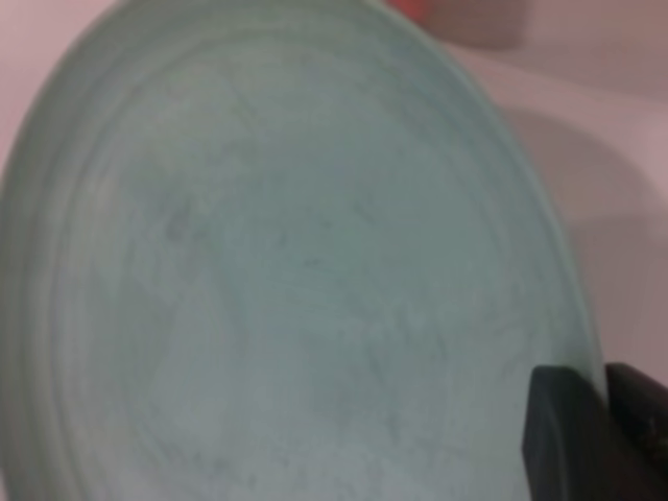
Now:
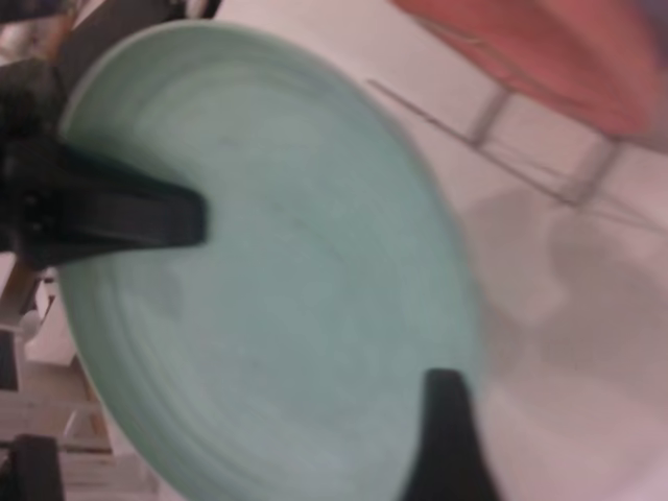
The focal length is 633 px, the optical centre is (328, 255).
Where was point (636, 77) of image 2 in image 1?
out of view
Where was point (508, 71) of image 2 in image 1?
out of view
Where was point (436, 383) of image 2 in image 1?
on the gripper
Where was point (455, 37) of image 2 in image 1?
out of view
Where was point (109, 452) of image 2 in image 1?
out of view
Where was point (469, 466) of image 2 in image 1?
on the gripper
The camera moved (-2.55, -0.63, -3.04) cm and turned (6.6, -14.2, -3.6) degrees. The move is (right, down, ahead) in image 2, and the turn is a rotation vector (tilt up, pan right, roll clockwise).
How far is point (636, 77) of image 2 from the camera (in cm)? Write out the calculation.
Match in image 1: out of view, so can't triangulate
Depth: about 24.2 cm
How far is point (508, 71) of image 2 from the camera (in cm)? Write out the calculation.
Match in image 1: out of view, so can't triangulate
Depth: about 32.6 cm
